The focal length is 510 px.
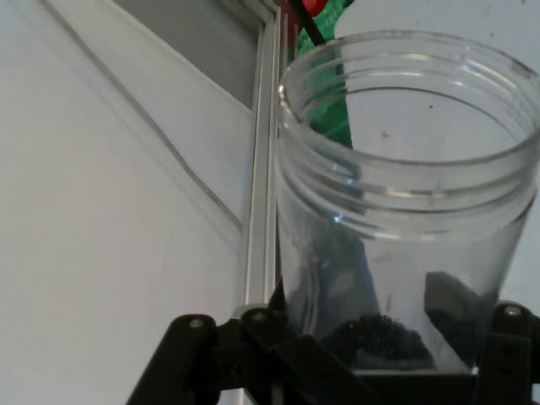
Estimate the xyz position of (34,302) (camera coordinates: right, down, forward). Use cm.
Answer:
(-19.9, 8.5, 43.6)

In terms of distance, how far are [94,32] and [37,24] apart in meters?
0.079

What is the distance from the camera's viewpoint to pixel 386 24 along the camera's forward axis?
606mm

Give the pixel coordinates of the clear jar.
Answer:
(405,211)

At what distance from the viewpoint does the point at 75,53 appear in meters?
0.623

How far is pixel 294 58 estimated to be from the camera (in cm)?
91.3

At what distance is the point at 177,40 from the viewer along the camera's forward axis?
2.622 ft

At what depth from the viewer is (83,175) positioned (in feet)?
1.775

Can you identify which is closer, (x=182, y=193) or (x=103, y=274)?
(x=103, y=274)

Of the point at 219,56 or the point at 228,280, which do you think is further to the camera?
the point at 219,56

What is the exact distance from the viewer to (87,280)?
0.481 metres

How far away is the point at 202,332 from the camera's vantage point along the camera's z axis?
5.20 inches

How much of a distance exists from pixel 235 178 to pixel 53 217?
0.918 ft

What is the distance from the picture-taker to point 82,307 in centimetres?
46.4

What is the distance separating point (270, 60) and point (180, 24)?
0.530 ft

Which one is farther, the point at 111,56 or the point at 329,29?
the point at 329,29

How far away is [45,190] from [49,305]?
0.391 feet

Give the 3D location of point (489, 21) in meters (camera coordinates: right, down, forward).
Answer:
(0.198, -0.163, 0.464)
